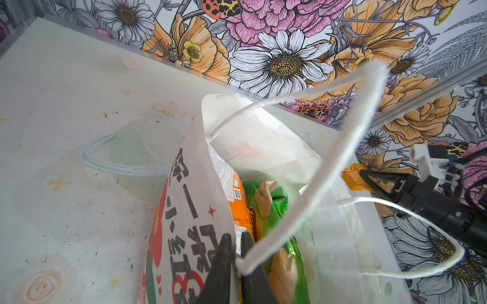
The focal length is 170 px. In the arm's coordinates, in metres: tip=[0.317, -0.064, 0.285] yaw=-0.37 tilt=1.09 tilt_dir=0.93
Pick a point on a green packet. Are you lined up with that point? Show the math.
Green packet: pixel (266, 195)
Spot straight below the gripper: (235, 245)
Offset right in the image ~ 0.088 m
Offset up in the image ~ 0.060 m
Image right, in the arm's axes = (cos(yaw), sin(yaw)) = (cos(-0.37), sin(-0.37)) = (0.932, -0.362)
Image up, in the arm's axes = (-sin(yaw), cos(yaw)) = (0.362, 0.932)
Move = offset right * image right + offset up * image up = 0.088 * (0.932, -0.362) + 0.060 * (0.362, 0.932) = (0.104, 0.024) m
Target = tip + move = (0.317, -0.064) + (0.104, 0.024) = (0.421, -0.040) m
Distance to move = sqrt(0.104**2 + 0.024**2) = 0.107 m
Lined up (within 0.02 m)? 0.107 >= 0.02, so no
